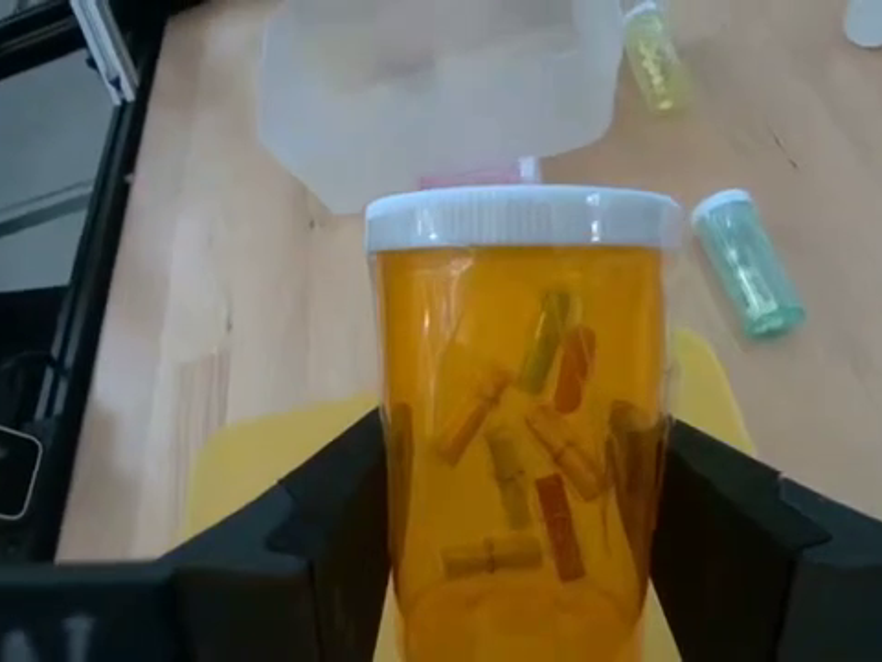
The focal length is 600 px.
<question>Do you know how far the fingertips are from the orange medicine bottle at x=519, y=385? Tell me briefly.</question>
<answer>The separation between the fingertips and the orange medicine bottle at x=519, y=385 measures 3.6 centimetres.</answer>
